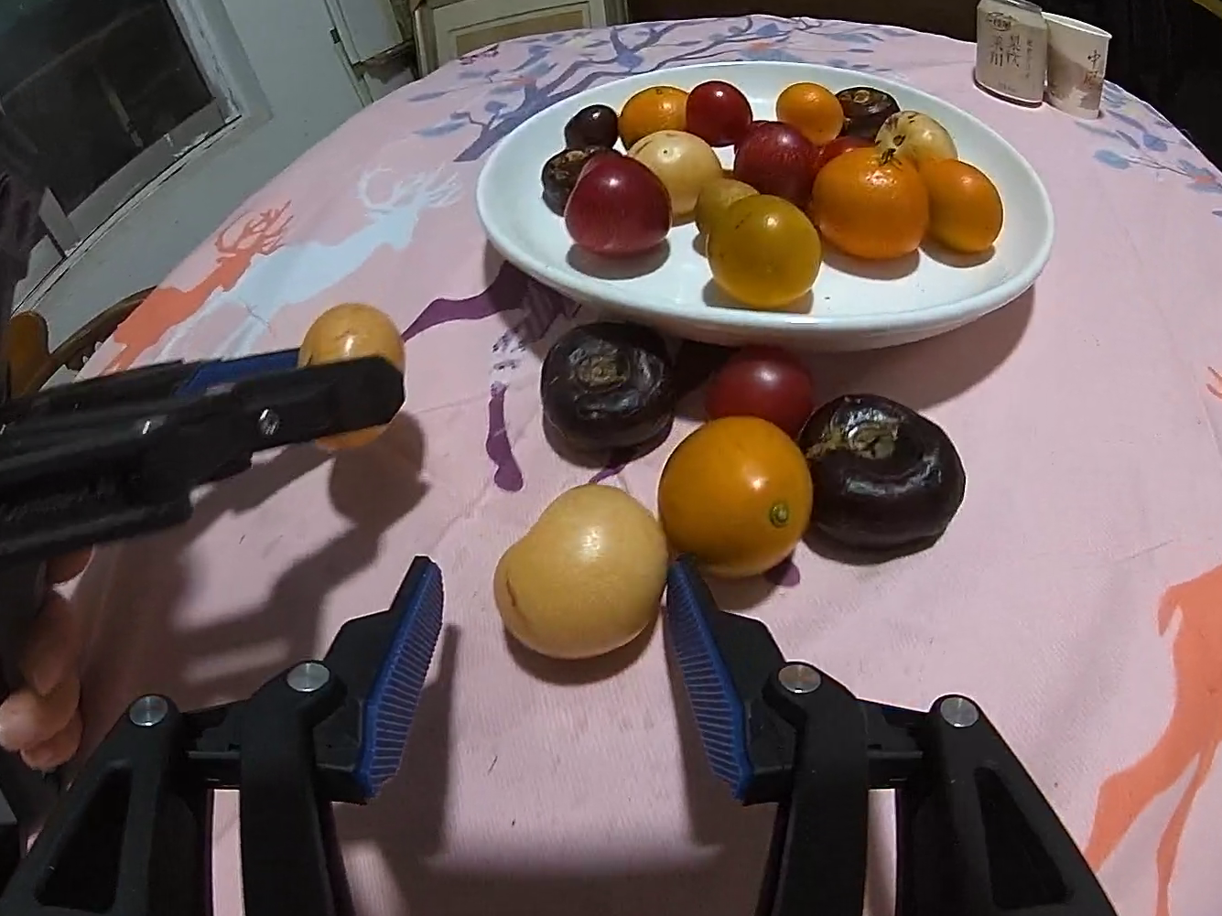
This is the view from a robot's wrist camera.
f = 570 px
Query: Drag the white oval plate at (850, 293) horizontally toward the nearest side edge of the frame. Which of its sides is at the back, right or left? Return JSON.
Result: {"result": "left"}
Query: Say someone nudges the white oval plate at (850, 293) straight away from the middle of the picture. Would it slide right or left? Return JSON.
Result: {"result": "right"}
